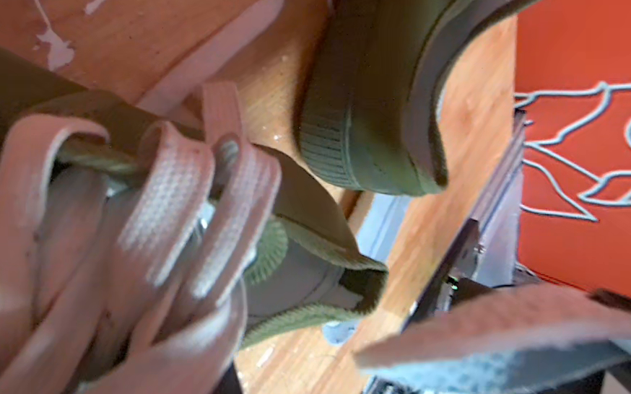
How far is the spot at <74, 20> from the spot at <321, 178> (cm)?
17.0
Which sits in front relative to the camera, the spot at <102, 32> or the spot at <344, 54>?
spot at <102, 32>
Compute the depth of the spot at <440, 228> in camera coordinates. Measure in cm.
52.7
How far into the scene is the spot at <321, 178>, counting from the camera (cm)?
28.7
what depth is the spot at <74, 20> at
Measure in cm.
14.4
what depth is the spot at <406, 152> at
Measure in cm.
24.4
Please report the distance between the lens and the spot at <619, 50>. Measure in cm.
65.3
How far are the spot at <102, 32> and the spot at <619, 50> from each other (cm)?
66.4
